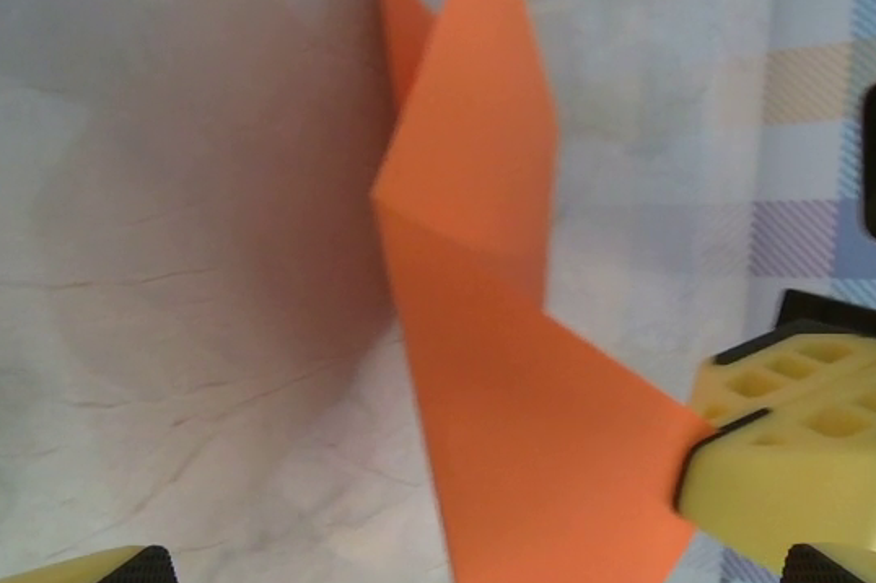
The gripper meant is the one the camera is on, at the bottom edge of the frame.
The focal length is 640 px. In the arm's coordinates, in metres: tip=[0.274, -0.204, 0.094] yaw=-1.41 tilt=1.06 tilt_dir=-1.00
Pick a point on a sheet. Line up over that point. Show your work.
Sheet: pixel (513, 433)
Spot straight below the gripper: (153, 485)
Offset right in the picture ≈ 0.021 m
Offset up in the picture ≈ 0.016 m
Picture right, in the arm's axes = (cos(yaw), sin(yaw)) = (cos(-1.41), sin(-1.41)) = (0.160, -0.987)
Picture up, in the arm's axes = (-sin(yaw), cos(yaw)) = (0.987, 0.160)
Move = offset right · picture right + offset up · picture up = 0.021 · (0.160, -0.987) + 0.016 · (0.987, 0.160) = (0.019, -0.018) m
New position = tip + move = (0.274, -0.204) + (0.019, -0.018) = (0.293, -0.222) m
Distance to move = √(0.019² + (-0.018)²) = 0.026 m
Lined up before the move (within 0.02 m)? 0.026 ≥ 0.02, so no
